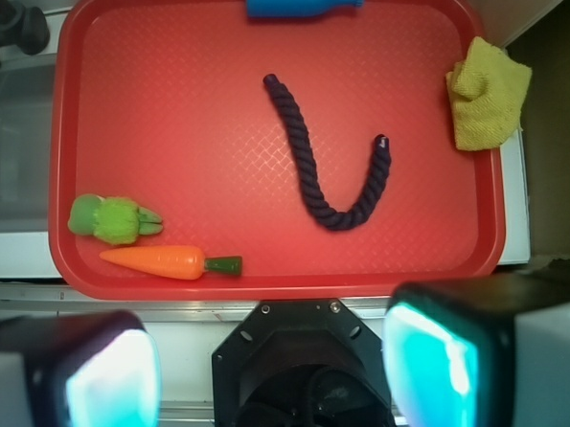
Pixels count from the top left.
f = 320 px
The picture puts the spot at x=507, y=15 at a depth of 266 mm.
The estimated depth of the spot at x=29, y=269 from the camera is 270 mm.
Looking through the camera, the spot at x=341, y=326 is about 267 mm away.
